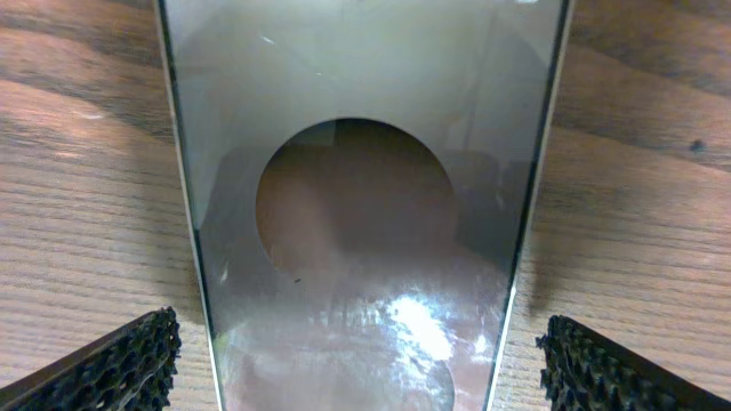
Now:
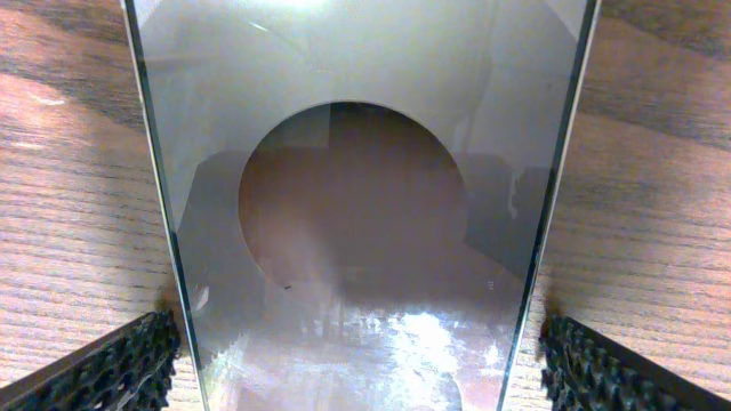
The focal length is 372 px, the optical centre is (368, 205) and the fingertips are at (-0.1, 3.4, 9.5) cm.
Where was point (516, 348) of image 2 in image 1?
[503, 338]
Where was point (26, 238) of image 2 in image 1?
[62, 237]
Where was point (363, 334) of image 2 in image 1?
[364, 324]
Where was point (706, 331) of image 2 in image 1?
[676, 323]
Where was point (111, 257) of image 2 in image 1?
[137, 254]
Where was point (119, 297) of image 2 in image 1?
[143, 291]
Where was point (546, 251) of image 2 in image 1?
[530, 250]
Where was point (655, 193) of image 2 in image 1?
[625, 198]
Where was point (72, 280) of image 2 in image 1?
[101, 275]
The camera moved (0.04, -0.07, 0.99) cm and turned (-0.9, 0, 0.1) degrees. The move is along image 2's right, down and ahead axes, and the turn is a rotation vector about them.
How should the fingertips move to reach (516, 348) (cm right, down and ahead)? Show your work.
Match in image 1: (503, 338)
Lens distortion: small
Corrected for the turn = (503, 338) rotated by (0.9, 0, -0.1) degrees = (502, 331)
Parallax in y = 331 - 348 = -17 px
Pixels from centre = 331 - 205 = 126 px
Depth = (focal length * move down - pixels from centre * move ahead) / parallax = (372 * (-0.07) - 126 * 0.99) / (-17) = (-26.04 - 124.74) / (-17) = -150.78 / (-17) = 8.9 cm
Right of the camera = (x - centre x) * depth / focal length = (516 - 368) * 8.9 / 372 = 3.5 cm
Down from the camera = (y - centre y) * depth / focal length = (348 - 205) * 8.9 / 372 = 3.4 cm
Offset = (right, down, depth) - fingertips = (3.5, 3.4, 8.9) - (-0.1, 3.4, 9.5) = (3.6, 0.0, -0.6) cm
Between the fingers? maybe
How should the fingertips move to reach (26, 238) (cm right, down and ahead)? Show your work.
Match in image 1: (62, 237)
Lens distortion: small
Corrected for the turn = (62, 237) rotated by (0.9, 0, -0.1) degrees = (62, 232)
Parallax in x = 62 - 26 = 36 px
Pixels from centre = 62 - 368 = -306 px
Depth = (focal length * move right - pixels from centre * move ahead) / parallax = (372 * 0.04 - (-306) * 0.99) / 36 = (14.88 - (-302.94)) / 36 = 317.82 / 36 = 8.8 cm
Right of the camera = (x - centre x) * depth / focal length = (26 - 368) * 8.8 / 372 = -8.1 cm
Down from the camera = (y - centre y) * depth / focal length = (238 - 205) * 8.8 / 372 = 0.8 cm
Offset = (right, down, depth) - fingertips = (-8.1, 0.8, 8.8) - (-0.1, 3.4, 9.5) = (-8.0, -2.6, -0.7) cm
Between the fingers? no
